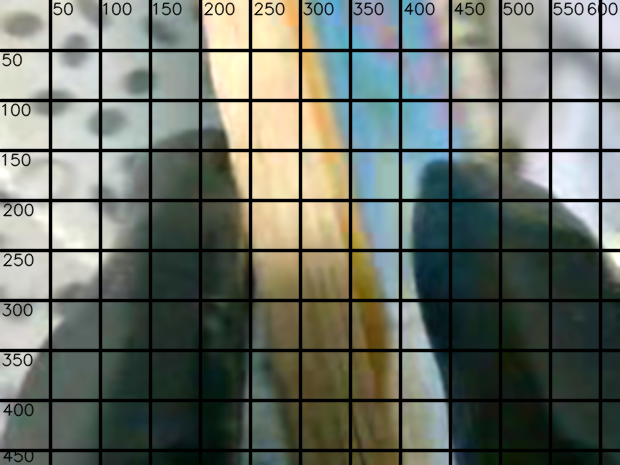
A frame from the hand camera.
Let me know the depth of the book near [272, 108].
The depth is 3.5in.
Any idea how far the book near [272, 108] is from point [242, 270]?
Around 0.7in, point to point.
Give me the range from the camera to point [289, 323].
Point [289, 323] sits about 3.3in away.
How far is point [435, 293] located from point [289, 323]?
They're about 0.6in apart.
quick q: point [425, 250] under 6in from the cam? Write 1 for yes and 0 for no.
1
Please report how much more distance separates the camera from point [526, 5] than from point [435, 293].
Just about 6.8in.
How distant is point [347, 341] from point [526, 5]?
I get 7.9in.
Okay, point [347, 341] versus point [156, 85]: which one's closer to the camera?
That would be point [347, 341].
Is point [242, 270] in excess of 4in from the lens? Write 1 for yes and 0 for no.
0
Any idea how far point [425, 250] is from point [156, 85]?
Close to 3.7in.
